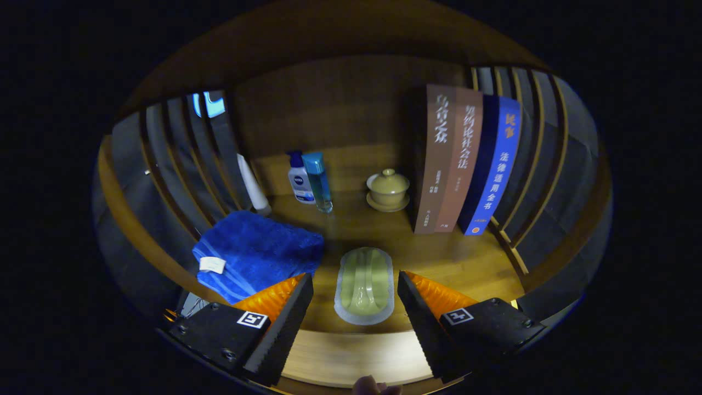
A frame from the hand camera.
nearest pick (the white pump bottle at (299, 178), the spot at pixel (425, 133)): The spot at pixel (425, 133)
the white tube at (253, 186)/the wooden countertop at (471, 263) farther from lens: The white tube
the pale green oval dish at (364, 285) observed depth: 17.6 cm
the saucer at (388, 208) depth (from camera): 34.6 cm
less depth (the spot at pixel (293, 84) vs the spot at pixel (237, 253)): The spot at pixel (237, 253)
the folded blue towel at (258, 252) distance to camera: 21.6 cm
